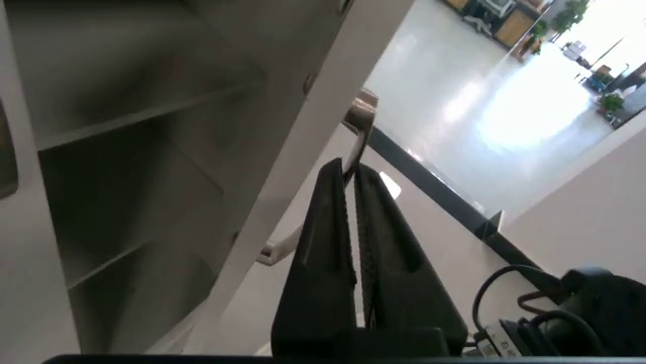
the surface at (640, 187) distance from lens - 48.2 inches.
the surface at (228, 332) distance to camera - 33.4 inches.
